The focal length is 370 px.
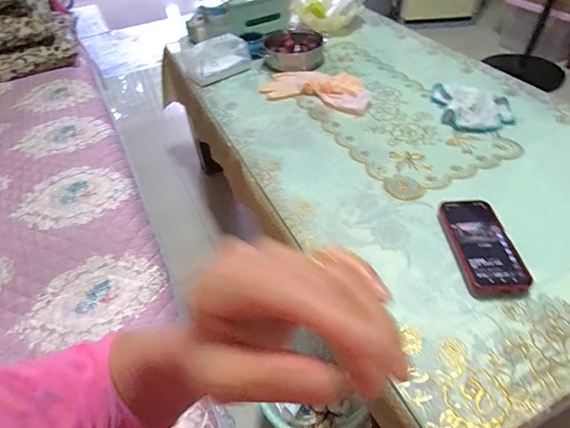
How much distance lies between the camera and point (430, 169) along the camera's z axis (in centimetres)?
69.6

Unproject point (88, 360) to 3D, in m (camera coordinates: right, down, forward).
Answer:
(-0.152, 0.113, 0.285)

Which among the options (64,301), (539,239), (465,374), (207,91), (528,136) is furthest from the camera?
(207,91)

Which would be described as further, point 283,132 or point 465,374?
point 283,132

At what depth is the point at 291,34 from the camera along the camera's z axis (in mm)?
1062

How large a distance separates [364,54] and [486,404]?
0.959 m

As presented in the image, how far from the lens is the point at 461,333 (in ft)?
1.558

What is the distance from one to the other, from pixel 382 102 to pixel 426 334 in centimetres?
57.5

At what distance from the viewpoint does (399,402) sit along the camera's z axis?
420 millimetres

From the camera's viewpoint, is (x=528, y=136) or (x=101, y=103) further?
(x=101, y=103)

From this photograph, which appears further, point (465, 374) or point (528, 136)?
point (528, 136)

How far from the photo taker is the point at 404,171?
693 millimetres

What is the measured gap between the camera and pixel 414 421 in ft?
1.337

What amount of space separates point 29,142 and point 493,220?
1062 millimetres

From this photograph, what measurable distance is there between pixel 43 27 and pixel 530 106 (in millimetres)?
1471

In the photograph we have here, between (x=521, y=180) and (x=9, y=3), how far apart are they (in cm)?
156.6

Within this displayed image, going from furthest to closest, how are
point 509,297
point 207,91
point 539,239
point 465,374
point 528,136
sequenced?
point 207,91 → point 528,136 → point 539,239 → point 509,297 → point 465,374

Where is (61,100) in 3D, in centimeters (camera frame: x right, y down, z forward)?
(-70.8, -35.9, 116.1)

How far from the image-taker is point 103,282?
68.5 cm

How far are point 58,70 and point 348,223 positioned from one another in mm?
1257

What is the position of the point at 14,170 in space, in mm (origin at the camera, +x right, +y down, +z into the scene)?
(-657, -105, 889)

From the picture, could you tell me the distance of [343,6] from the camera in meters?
1.182

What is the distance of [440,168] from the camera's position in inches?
27.37
